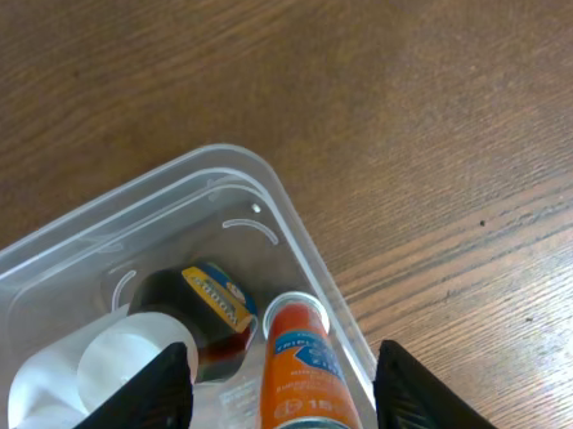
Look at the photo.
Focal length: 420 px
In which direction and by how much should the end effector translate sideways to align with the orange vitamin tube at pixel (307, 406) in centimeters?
0.6 centimetres right.

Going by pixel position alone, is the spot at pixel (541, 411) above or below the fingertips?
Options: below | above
below

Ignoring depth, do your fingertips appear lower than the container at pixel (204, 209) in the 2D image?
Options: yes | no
yes

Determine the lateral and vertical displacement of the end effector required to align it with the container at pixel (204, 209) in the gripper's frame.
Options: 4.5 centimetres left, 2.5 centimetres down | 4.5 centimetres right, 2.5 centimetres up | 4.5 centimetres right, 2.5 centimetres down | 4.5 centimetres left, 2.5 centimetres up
4.5 centimetres left, 2.5 centimetres down

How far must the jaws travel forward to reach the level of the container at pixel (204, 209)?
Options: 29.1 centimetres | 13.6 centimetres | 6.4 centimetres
13.6 centimetres

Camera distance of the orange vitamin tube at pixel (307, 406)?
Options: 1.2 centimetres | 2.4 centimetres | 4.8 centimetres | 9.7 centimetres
9.7 centimetres

